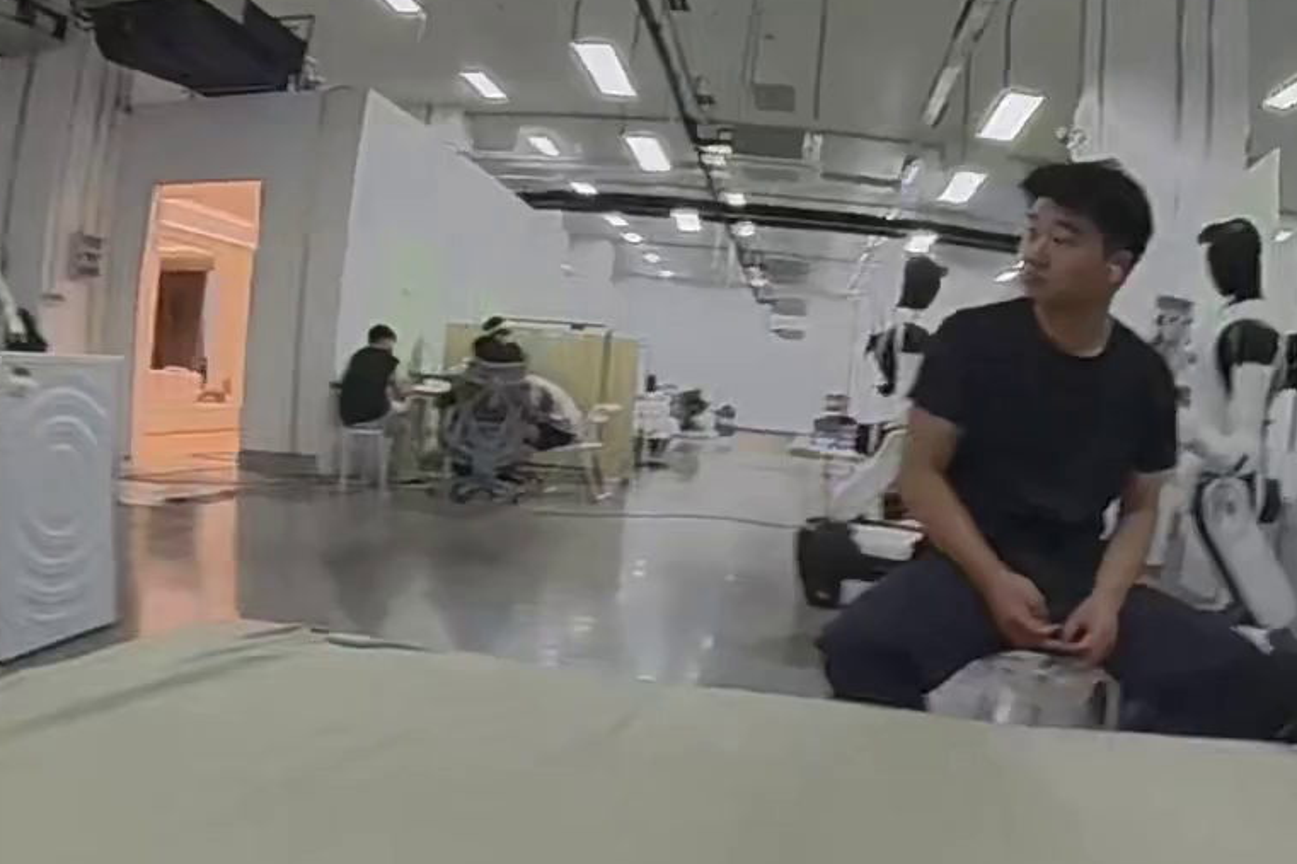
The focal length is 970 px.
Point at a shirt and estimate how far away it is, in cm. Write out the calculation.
Position in the image: (1055, 428)
Edges: (932, 342), (1124, 489)
Size in pixels = sqrt((1124 - 932)**2 + (489 - 342)**2) = 242 px
Actual size ~ 42.7 cm
Distance = focal length * actual size / size in pixels = 970 * 42.7 / 242 = 171.2 cm
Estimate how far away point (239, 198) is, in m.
6.288
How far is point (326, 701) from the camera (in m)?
0.962
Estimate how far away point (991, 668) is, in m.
1.556
